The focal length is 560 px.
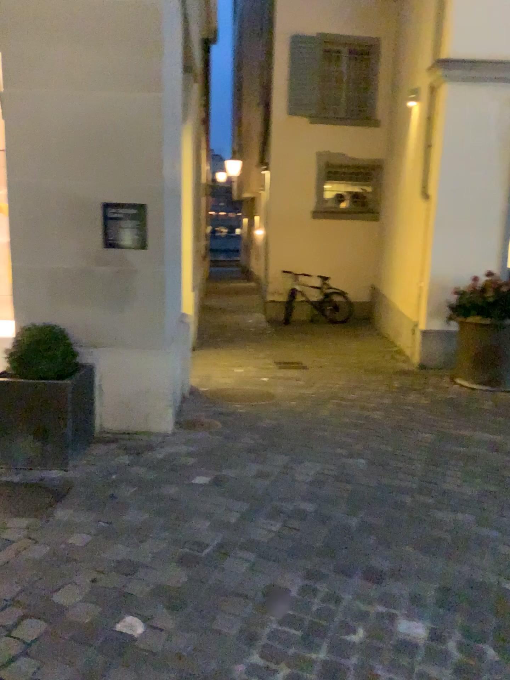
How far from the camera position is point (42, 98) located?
11.1ft

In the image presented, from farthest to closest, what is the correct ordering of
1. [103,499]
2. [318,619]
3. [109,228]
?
1. [109,228]
2. [103,499]
3. [318,619]

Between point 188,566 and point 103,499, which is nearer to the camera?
point 188,566

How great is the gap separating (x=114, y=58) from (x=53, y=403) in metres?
2.07

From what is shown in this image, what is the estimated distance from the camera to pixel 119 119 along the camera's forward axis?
3408 millimetres

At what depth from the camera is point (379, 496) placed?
3000mm

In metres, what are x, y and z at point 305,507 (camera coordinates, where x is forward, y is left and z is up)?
(2.84, -0.26, -0.89)

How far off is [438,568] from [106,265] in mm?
2540

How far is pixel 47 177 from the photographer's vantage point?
3.48m

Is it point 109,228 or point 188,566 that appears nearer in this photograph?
point 188,566

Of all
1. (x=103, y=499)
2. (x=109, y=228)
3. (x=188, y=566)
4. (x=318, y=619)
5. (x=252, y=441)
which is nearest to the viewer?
(x=318, y=619)

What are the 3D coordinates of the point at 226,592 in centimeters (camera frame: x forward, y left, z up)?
(209, 11, -97)

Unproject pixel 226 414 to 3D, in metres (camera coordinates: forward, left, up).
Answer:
(4.33, 0.22, -0.63)

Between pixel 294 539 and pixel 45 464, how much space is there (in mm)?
1481

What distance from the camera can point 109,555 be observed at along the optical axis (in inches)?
90.2

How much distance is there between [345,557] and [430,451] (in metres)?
1.56

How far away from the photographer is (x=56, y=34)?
10.9 feet

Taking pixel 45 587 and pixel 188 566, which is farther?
pixel 188 566

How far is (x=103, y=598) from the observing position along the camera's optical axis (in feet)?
6.63

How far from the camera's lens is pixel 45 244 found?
3557 millimetres

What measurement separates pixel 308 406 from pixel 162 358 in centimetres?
151

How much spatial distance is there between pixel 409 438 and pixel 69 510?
237 centimetres

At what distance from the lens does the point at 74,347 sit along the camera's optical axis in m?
3.64
